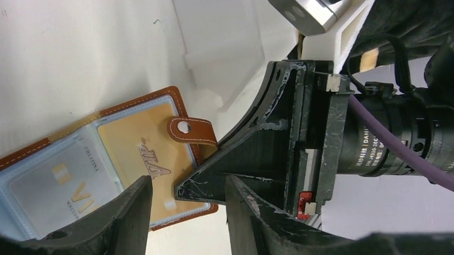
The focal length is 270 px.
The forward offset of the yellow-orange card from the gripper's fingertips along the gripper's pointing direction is 4.1cm.
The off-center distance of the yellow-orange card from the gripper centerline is 3.1cm to the left.
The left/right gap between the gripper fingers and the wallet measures 4.2cm to the left.
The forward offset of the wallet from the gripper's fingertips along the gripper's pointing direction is 4.5cm.
